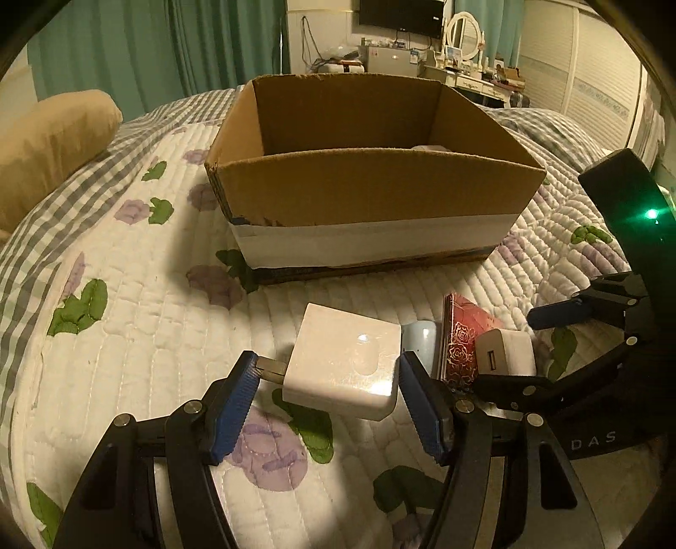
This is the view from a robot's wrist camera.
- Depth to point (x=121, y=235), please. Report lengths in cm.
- Around 14.4 cm
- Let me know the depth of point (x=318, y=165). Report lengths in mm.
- Around 110 mm
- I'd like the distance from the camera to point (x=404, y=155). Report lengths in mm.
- Around 110 mm
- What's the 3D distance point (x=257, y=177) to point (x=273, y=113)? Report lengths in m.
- Around 0.183 m
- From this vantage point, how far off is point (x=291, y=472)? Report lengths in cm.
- Around 9.7 cm
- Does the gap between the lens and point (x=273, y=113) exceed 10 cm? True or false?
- True
